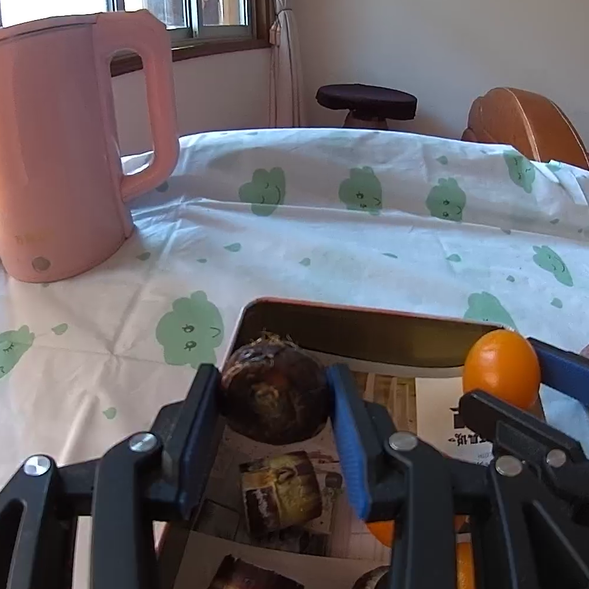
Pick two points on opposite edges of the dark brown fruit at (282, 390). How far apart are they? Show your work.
Physical size ≈ 3.2 cm
Edges: (222, 390), (328, 390)
Size in pixels = 328 − 222 = 106 px
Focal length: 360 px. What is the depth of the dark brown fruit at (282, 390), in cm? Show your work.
Distance from the camera = focal length × physical size ÷ size in pixels = 360 × 3.2 ÷ 106 = 10.9 cm
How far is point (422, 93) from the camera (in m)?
2.006
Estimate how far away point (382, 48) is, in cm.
191.9
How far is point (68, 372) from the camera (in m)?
0.195
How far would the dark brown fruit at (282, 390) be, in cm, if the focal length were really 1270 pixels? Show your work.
Distance from the camera = focal length × physical size ÷ size in pixels = 1270 × 3.2 ÷ 106 = 38.3 cm
